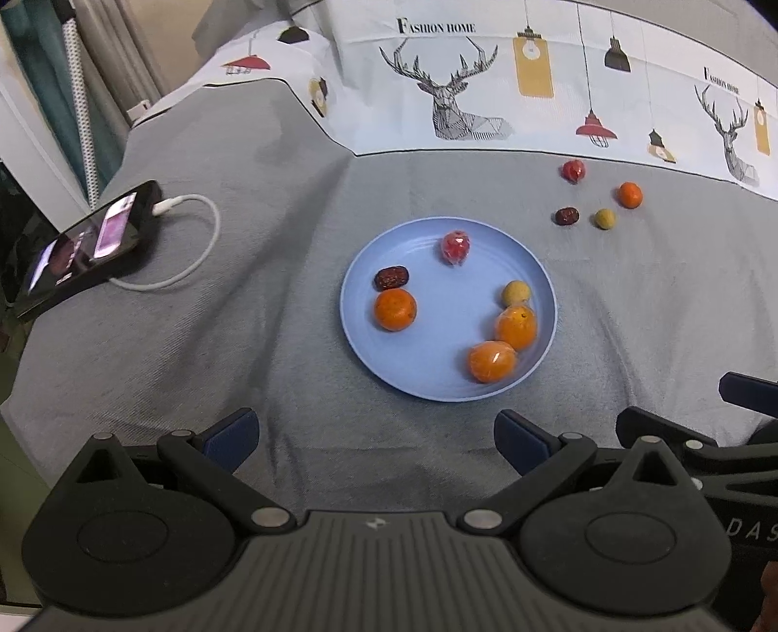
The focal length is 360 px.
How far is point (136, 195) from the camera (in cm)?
21.1
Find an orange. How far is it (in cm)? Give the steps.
Position in the image: (395, 309)
Edge pixels: (373, 309), (416, 309)
Size in pixels = 416 − 373 = 43 px
Physical size ≈ 3.8 cm
Depth = focal length × physical size / size in pixels = 360 × 3.8 / 43 = 31.8 cm
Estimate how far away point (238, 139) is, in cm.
28.9
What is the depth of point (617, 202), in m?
0.40
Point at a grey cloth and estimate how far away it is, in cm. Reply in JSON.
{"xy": [243, 379], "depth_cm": 24.0}
